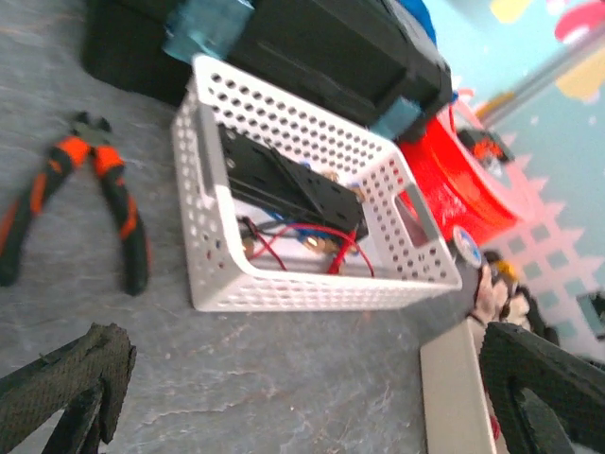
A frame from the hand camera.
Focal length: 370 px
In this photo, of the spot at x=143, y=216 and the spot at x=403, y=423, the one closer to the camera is the spot at x=143, y=216.
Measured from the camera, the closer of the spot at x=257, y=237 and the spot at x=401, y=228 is the spot at x=257, y=237.
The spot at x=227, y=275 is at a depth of 9.5 inches.
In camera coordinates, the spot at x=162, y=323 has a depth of 10.2 inches.
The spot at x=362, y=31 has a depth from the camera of 14.5 inches.
